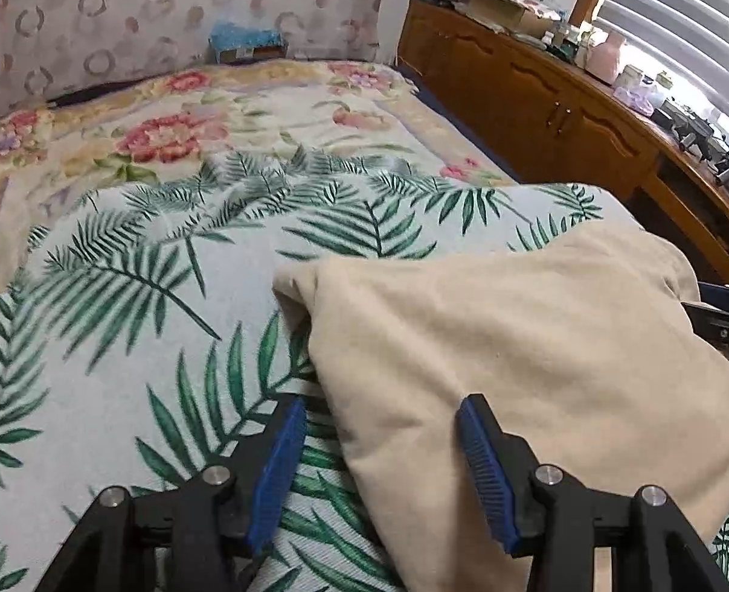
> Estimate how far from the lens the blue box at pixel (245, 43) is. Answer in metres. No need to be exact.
Approximately 1.29 m.
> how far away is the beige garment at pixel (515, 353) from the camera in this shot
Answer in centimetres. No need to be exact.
The depth is 12 cm.
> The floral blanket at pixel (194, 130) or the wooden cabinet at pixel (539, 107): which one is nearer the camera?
The floral blanket is nearer the lens.
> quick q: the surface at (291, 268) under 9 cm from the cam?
no
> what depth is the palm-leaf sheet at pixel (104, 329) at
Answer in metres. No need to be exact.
Looks like 0.13 m.
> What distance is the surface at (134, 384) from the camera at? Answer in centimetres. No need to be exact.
I'd estimate 12 cm.
